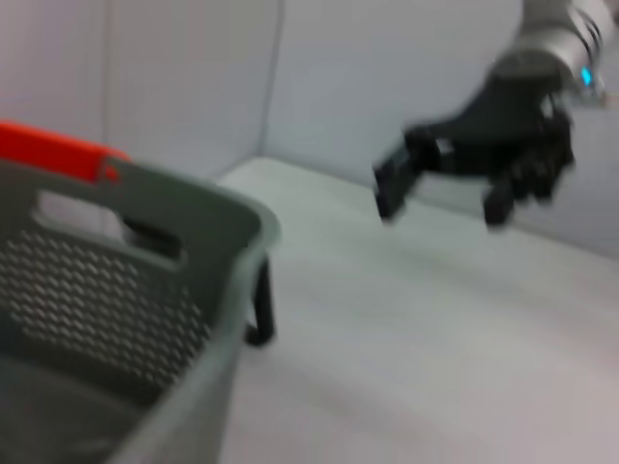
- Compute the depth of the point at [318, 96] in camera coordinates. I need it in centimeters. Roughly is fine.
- 87 cm
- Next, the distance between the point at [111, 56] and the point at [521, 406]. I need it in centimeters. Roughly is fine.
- 48 cm
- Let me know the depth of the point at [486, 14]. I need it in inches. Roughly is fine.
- 29 in
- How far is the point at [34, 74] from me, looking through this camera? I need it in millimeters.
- 465 mm
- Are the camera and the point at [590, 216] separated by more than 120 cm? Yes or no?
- no
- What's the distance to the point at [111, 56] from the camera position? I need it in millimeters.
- 541 mm
